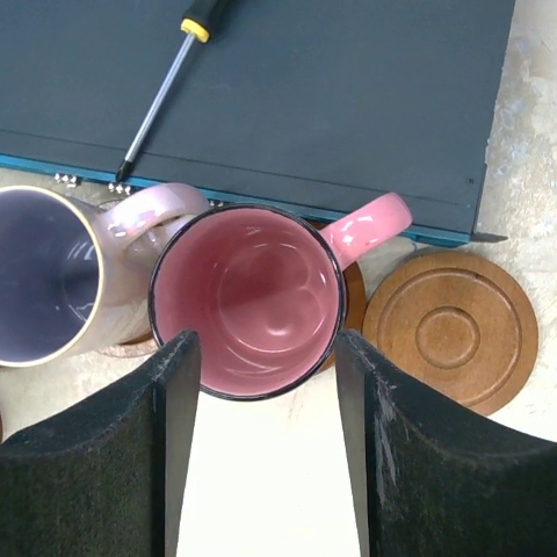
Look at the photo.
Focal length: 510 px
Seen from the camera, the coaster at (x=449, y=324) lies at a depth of 0.325 m.
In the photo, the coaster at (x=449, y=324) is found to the right of the gripper.
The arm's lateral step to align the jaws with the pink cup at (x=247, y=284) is 0.015 m left.
